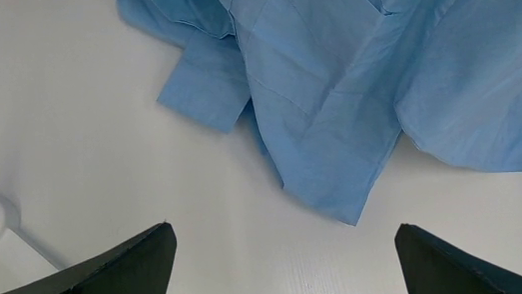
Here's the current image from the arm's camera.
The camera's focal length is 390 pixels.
**Question:** Question for the scene: gripper goes 40 centimetres ahead in its facing direction — is the cloth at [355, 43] still beyond it?
**Answer:** no

**Question:** Should the hand be moved left or right to match up with the cloth?
**Answer:** right

